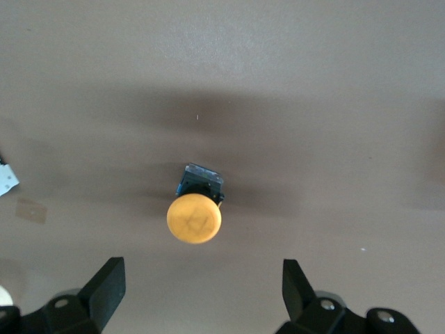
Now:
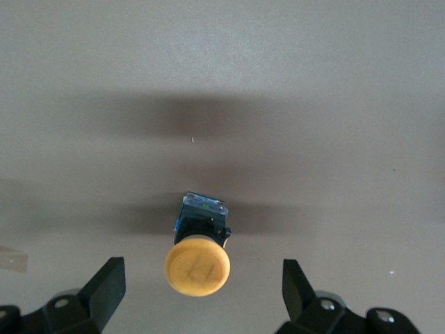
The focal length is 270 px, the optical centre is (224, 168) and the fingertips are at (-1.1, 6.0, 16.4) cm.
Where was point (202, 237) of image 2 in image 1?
[200, 195]
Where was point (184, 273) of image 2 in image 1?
[183, 222]
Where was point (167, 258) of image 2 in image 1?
[170, 208]
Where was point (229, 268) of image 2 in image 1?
[220, 221]
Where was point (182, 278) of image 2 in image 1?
[181, 226]
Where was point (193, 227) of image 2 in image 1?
[193, 189]
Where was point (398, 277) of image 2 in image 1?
[368, 254]
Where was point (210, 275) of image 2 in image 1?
[204, 226]
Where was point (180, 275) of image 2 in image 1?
[180, 223]
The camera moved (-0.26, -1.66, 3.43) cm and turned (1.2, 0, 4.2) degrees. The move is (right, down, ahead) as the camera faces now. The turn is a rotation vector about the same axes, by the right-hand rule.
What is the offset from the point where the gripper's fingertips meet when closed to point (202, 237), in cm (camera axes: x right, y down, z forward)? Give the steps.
In image 1: (200, 195)
Lens distortion: small
With the camera's turn undone = (200, 195) rotated by (-1.2, 0, -4.2) degrees = (202, 202)
Shift in y = 202 - 237 = -35 px
Pixels from centre = 202 - 168 = 34 px
Depth = (focal length * move down - pixels from centre * move ahead) / shift = (270 * (-1.66) - 34 * 3.43) / (-35) = (-448.2 - 116.62) / (-35) = -564.82 / (-35) = 16.1 cm
Right of the camera = (x - centre x) * depth / focal length = (202 - 224) * 16.1 / 270 = -1.3 cm
Down from the camera = (y - centre y) * depth / focal length = (237 - 168) * 16.1 / 270 = 4.1 cm
Offset = (right, down, depth) - fingertips = (-1.3, 4.1, 16.1) - (-1.1, 6.0, 16.4) = (-0.2, -1.9, -0.3) cm
Between the fingers? no
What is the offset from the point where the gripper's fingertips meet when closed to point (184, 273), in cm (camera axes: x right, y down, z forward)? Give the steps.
In image 1: (183, 222)
Lens distortion: small
With the camera's turn undone = (183, 222) rotated by (-1.2, 0, -4.2) degrees = (187, 231)
Shift in y = 231 - 273 = -42 px
Pixels from centre = 231 - 168 = 63 px
Depth = (focal length * move down - pixels from centre * move ahead) / shift = (270 * (-1.66) - 63 * 3.43) / (-42) = (-448.2 - 216.09) / (-42) = -664.29 / (-42) = 15.8 cm
Right of the camera = (x - centre x) * depth / focal length = (184 - 224) * 15.8 / 270 = -2.3 cm
Down from the camera = (y - centre y) * depth / focal length = (273 - 168) * 15.8 / 270 = 6.1 cm
Offset = (right, down, depth) - fingertips = (-2.3, 6.1, 15.8) - (-1.1, 6.0, 16.4) = (-1.2, 0.1, -0.6) cm
Between the fingers? yes
